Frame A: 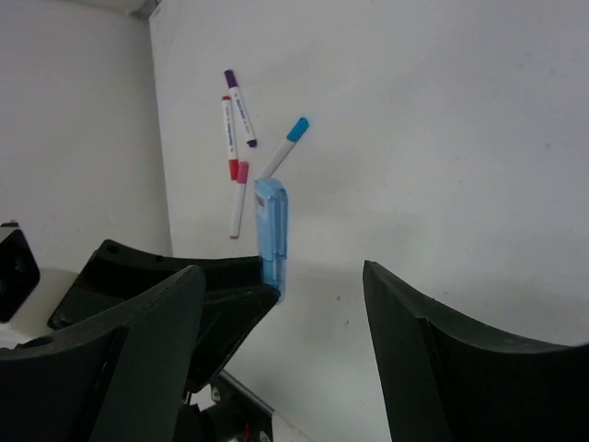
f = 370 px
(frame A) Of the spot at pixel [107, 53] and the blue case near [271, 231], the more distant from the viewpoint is the spot at pixel [107, 53].
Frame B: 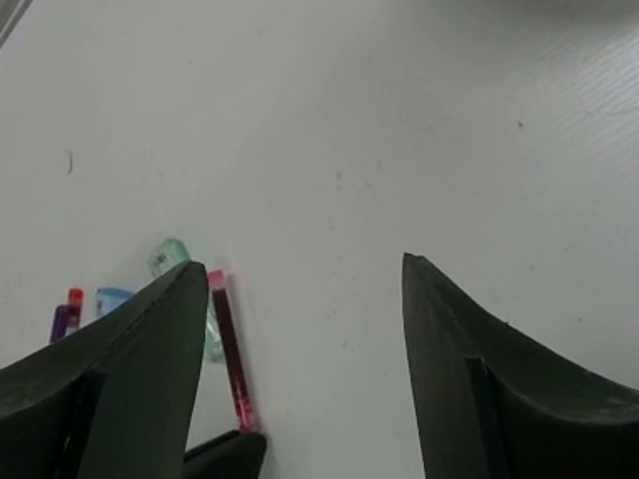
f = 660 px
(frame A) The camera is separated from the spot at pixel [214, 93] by 56 cm.
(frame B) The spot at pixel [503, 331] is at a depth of 10 cm.
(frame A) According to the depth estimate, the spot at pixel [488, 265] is 26 cm from the camera.
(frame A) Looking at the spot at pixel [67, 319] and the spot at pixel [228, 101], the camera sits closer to the spot at pixel [67, 319].
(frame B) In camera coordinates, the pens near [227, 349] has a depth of 40 cm.
